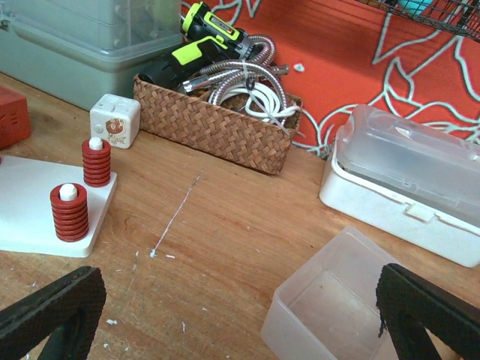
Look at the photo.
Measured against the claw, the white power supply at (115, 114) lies left.
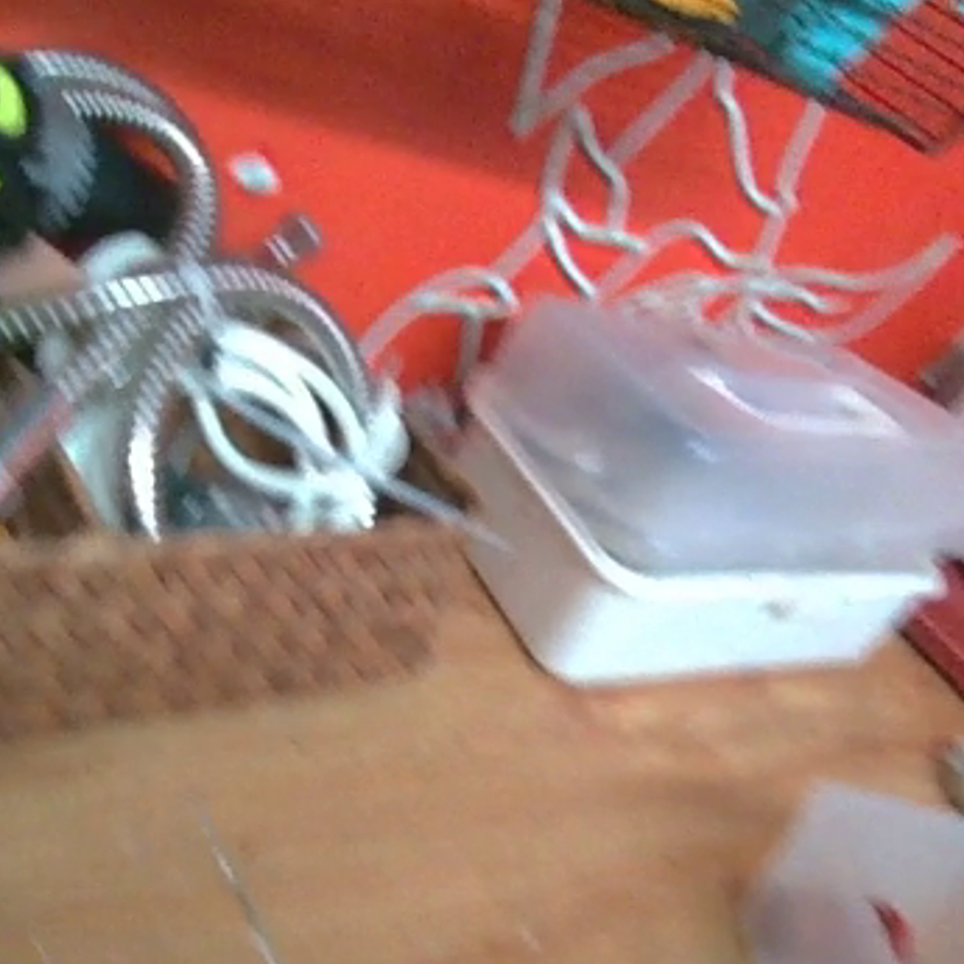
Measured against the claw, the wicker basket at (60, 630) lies left.
